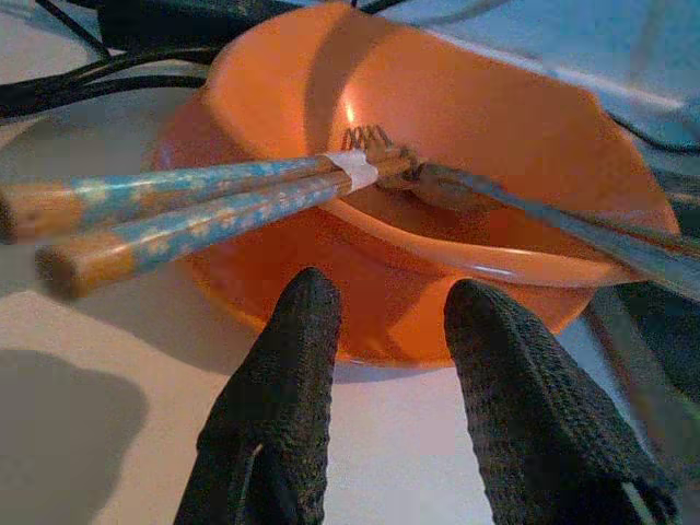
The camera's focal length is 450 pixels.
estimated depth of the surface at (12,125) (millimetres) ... 193
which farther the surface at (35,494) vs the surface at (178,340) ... surface at (178,340)
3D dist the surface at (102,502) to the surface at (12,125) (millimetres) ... 171
